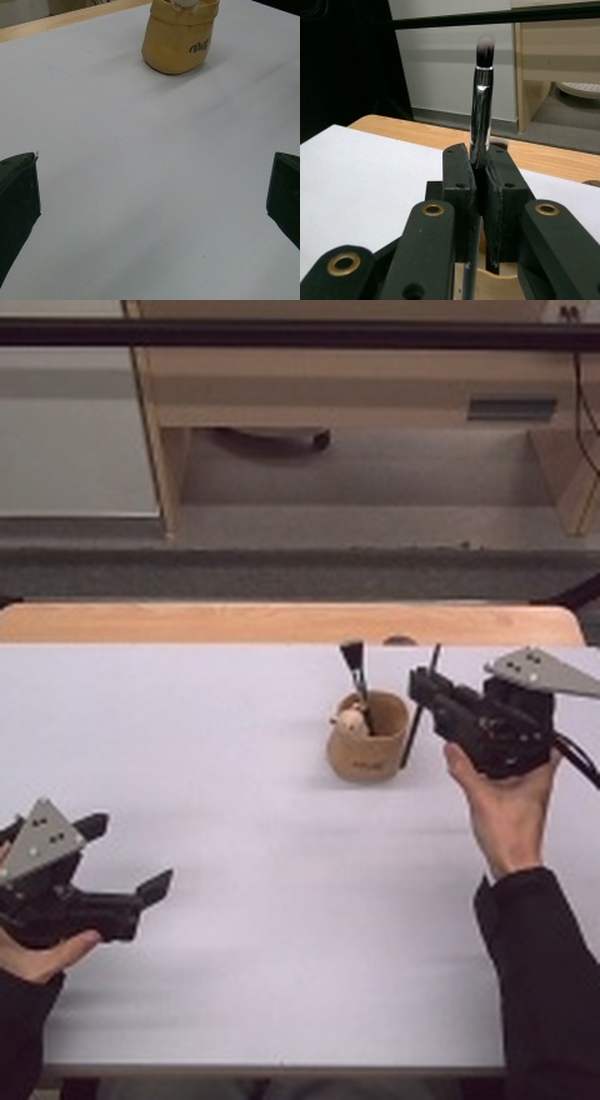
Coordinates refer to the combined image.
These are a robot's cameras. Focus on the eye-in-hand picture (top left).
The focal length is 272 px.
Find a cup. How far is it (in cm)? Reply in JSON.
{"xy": [179, 43], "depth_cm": 29.9}
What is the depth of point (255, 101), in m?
0.298
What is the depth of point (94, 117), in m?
0.271
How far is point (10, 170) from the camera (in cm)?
8.1
